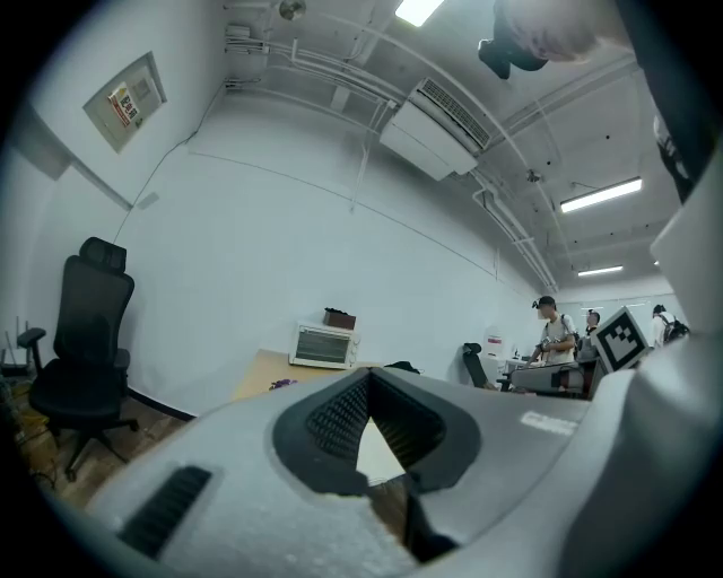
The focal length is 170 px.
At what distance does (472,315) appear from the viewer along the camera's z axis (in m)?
2.060

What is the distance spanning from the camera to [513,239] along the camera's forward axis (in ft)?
7.405

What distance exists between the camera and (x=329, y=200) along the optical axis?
1356mm

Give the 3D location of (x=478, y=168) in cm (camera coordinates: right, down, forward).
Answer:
(130.5, -137.3, 152.4)

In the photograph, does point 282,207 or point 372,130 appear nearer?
point 282,207

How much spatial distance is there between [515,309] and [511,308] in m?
0.288

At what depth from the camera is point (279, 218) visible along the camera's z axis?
1174 millimetres

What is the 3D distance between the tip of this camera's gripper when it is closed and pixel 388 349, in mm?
1473

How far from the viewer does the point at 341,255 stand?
1.363m

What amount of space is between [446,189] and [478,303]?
1663 mm

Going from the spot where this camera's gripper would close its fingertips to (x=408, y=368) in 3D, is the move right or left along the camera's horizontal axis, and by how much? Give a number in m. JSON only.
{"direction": "right", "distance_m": 0.262}

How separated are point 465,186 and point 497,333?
7.318ft

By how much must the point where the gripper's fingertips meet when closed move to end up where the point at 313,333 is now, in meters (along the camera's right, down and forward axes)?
(-0.315, 0.222, 0.857)

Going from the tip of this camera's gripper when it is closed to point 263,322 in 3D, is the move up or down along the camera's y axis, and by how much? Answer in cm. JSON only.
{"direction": "down", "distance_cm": 19.3}

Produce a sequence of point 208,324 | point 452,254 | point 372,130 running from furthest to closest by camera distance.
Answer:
point 452,254 > point 372,130 > point 208,324

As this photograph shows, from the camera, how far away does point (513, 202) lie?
192.1 centimetres

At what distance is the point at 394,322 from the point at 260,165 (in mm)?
1815

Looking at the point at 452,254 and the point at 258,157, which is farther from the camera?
the point at 452,254

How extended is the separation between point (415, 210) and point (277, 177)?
4.608 feet

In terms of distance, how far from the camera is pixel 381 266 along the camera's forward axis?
1512 mm

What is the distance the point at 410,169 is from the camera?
5.912 feet

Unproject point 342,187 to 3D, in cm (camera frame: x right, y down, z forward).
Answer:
(-20.5, -90.6, 142.0)

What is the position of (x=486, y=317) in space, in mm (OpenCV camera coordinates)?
(1804, 459, 2220)

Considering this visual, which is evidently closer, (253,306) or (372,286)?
(253,306)

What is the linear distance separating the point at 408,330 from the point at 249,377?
134.0 cm

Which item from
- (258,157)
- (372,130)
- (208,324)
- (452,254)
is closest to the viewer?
(208,324)

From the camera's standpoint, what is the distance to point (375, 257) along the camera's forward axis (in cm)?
149.5
